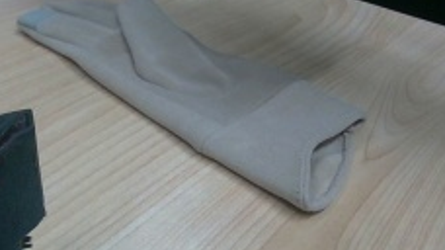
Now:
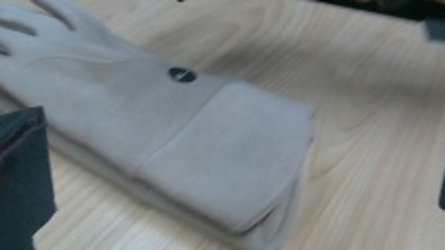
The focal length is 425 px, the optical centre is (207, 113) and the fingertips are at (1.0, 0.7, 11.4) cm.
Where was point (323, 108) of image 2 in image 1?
[379, 100]
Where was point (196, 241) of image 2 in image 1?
[255, 193]
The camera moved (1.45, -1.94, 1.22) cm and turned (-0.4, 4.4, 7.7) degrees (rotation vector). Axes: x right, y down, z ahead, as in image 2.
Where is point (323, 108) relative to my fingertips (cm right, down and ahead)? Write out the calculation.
Same point in image 1: (379, 100)
Lens distortion: small
Without the rotation = (379, 100) rotated by (0.4, -4.4, -7.7) degrees = (339, 77)
Shift in y = 77 - 108 = -31 px
Pixels from centre = 77 - 113 = -36 px
Depth = (focal length * move down - pixels from centre * move ahead) / shift = (425 * (-1.94) - (-36) * 1.22) / (-31) = (-824.5 - (-43.92)) / (-31) = -780.58 / (-31) = 25.2 cm
Right of the camera = (x - centre x) * depth / focal length = (323 - 207) * 25.2 / 425 = 6.9 cm
Down from the camera = (y - centre y) * depth / focal length = (108 - 113) * 25.2 / 425 = -0.3 cm
Offset = (right, down, depth) - fingertips = (6.9, -0.3, 25.2) - (1.0, 0.7, 11.4) = (5.9, -1.0, 13.8) cm
Between the fingers? no
